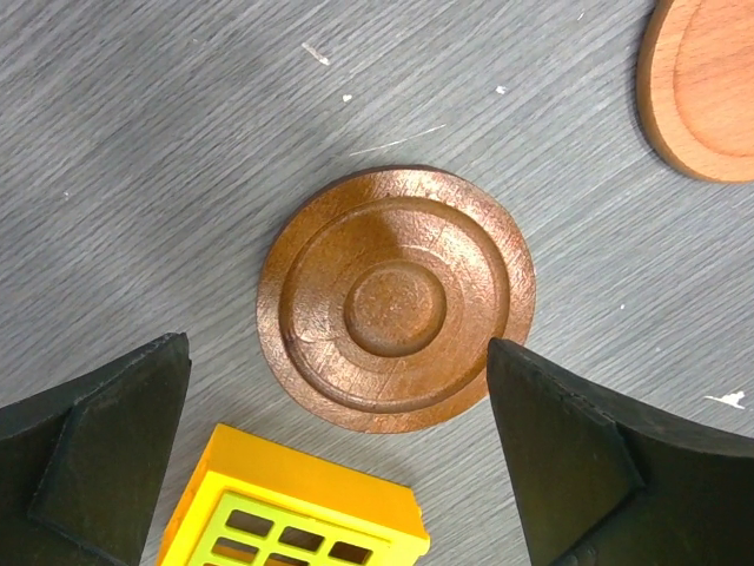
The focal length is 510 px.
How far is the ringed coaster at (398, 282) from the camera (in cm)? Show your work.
Actual span ≈ 10.9 cm
Edges: (313, 412), (474, 186)
Apparent span = √((474 − 313)² + (412 − 186)²) = 277 px
Depth = focal length × actual span / apparent span = 510 × 10.9 / 277 = 20.1 cm
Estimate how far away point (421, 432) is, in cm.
23.0
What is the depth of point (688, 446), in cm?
6.8
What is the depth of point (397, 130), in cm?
18.5
